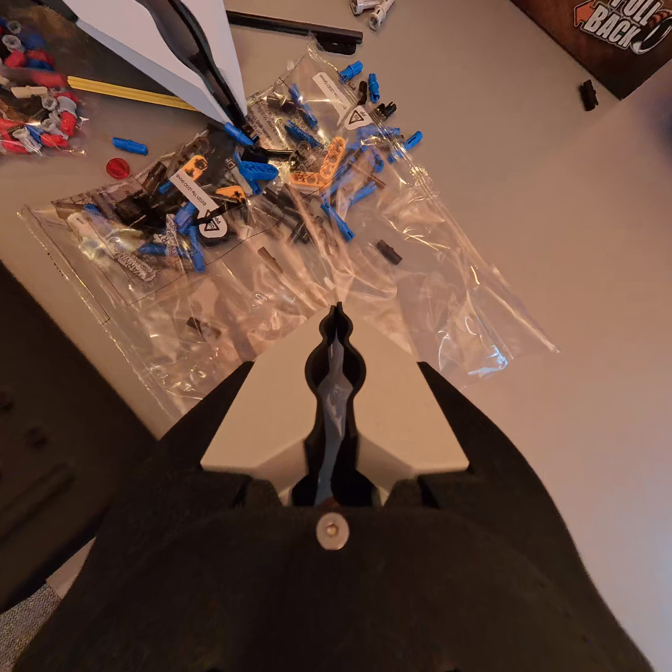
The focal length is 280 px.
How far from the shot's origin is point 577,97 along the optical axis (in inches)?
6.78

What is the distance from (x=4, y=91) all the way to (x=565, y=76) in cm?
31.8

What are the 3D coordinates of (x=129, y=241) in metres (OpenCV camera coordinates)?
(-0.110, -0.050, 0.151)

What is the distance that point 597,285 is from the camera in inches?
6.47

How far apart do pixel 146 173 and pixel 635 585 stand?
0.35m

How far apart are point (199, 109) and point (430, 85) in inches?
5.22

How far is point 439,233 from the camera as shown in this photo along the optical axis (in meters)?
0.16

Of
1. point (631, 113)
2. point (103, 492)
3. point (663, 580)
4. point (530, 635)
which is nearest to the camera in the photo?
point (530, 635)

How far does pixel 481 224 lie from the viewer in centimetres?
16.3

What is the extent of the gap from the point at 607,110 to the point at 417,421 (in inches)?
9.35

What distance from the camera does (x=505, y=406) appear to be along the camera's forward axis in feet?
0.51

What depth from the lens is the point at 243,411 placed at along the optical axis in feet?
0.25

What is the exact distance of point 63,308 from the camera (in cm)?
14.7

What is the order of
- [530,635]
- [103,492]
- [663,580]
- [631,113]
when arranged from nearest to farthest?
[530,635]
[103,492]
[663,580]
[631,113]

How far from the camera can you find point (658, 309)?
6.50 inches

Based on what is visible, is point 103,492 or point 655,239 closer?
point 103,492

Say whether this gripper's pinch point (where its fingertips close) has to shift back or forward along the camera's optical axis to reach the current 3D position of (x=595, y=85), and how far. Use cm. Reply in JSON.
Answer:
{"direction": "forward", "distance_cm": 2.1}

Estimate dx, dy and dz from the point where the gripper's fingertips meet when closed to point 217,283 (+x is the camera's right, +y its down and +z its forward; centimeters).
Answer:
(-6.5, -1.3, 0.0)

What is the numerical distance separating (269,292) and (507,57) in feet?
0.67

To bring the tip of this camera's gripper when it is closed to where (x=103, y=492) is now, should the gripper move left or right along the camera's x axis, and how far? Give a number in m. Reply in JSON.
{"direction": "left", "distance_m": 0.103}

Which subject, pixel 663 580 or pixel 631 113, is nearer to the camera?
pixel 663 580

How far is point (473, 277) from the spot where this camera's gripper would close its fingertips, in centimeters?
8.0

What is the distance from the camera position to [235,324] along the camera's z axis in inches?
5.96

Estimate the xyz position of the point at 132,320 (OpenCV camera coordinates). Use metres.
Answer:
(-0.107, -0.008, 0.148)

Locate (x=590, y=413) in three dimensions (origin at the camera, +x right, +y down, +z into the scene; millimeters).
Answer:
(143, 44, 158)

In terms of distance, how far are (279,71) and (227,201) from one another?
3.35 inches

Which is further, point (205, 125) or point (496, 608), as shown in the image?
point (205, 125)
